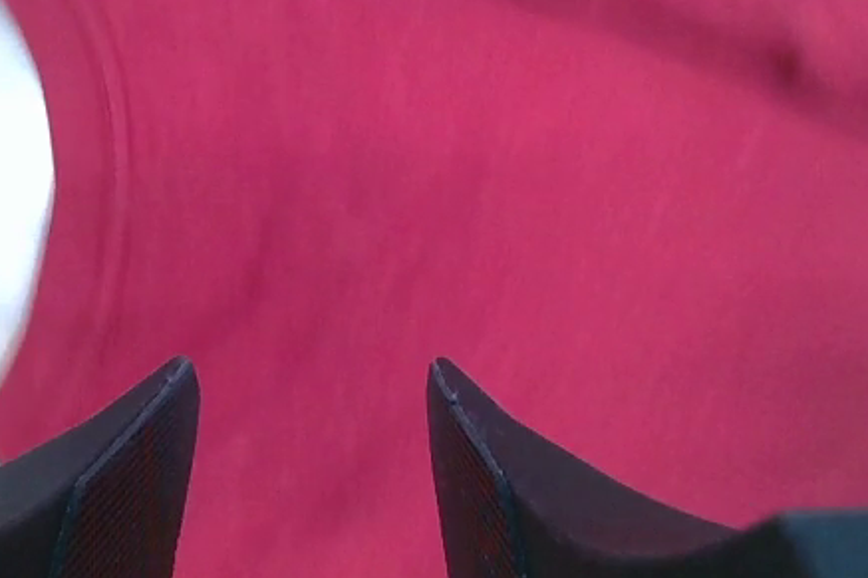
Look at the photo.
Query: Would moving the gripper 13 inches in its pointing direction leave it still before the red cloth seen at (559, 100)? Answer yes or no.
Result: no
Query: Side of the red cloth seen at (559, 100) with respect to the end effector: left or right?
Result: right
